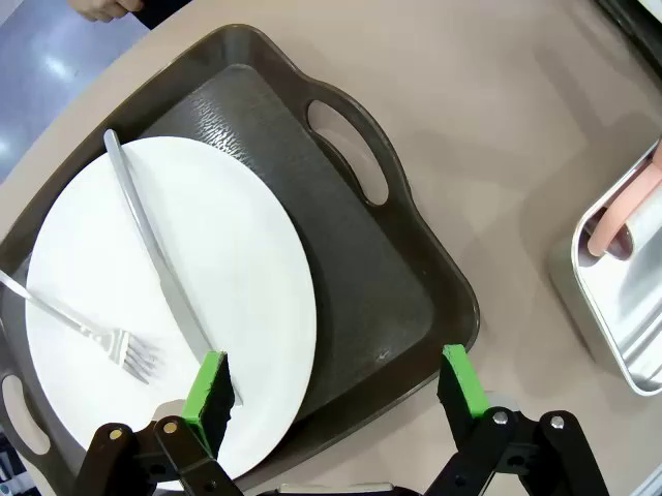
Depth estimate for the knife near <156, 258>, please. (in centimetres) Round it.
It's 24 centimetres away.
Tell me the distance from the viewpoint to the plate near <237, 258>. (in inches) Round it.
The plate near <237, 258> sits about 9 inches away.
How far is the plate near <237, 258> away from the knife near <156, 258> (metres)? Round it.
0.06 metres
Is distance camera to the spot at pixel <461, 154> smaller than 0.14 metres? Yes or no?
no
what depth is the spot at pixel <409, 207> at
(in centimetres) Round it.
21 centimetres or so.
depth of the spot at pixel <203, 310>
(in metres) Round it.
I'd say 0.24 metres.
